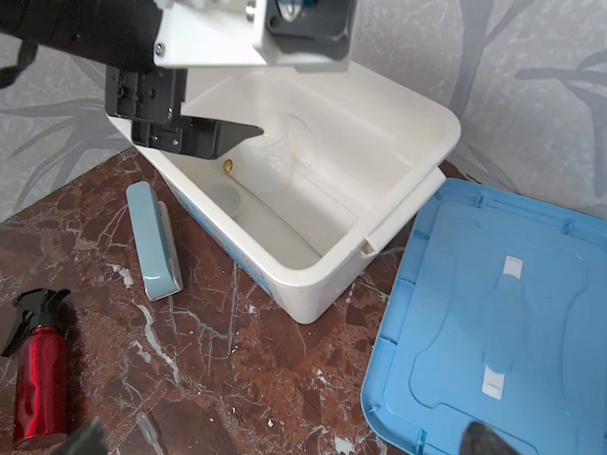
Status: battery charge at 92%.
> Which is nearer to us in this shot, the blue lid at (523, 353) or point (412, 51)?
blue lid at (523, 353)
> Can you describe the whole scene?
An open white bin sits on a reddish-brown marbled surface against a pale wall with a grey plant-like pattern, and a black and white gripper hangs over it. A blue plastic lid is on the right, while a light blue object that looks like a stapler and a red spray bottle with a black top are on the left.
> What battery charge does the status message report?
The battery charge is reported as 92%.
> Estimate the true distance between the blue lid at (523, 353) and point (26, 100). Answer in centimetres. Digits only.
74.2
> How far away from the viewer does point (437, 316) sit in centimetres? Digits only.
42.2
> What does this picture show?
A black gripper reaches over an open white plastic bin on a reddish-brown marbled surface, with a few other items around it.
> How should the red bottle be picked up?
Grip it around its red body and keep clear of the black spray trigger.
> the depth at point (26, 100) in centimetres? Digits only.
51.7
